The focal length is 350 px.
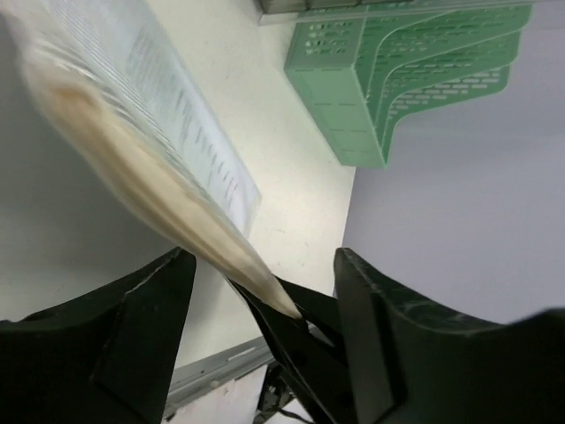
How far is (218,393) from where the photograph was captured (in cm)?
41.1

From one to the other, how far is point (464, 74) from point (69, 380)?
2.262 feet

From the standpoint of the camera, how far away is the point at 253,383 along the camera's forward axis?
0.495 meters

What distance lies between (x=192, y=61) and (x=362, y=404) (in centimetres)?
28.5

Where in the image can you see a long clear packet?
(132, 150)

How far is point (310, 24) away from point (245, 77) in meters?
0.140

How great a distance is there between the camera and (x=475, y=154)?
0.794 metres

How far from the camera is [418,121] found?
84.8 centimetres

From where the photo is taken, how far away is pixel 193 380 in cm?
38.1

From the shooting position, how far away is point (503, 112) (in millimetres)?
781

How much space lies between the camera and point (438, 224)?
2.657 feet

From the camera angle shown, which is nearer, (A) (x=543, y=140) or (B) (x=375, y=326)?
(B) (x=375, y=326)

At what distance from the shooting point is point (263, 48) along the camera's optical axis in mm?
391

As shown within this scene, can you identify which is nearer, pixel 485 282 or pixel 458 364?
pixel 458 364

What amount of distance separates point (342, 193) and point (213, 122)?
0.472 meters

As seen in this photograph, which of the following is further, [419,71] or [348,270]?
[419,71]

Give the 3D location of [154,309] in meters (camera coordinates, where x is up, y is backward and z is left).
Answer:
(-0.029, -0.103, 0.038)

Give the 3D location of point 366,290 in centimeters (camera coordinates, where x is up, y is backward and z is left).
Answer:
(-2.2, -9.7, -2.3)
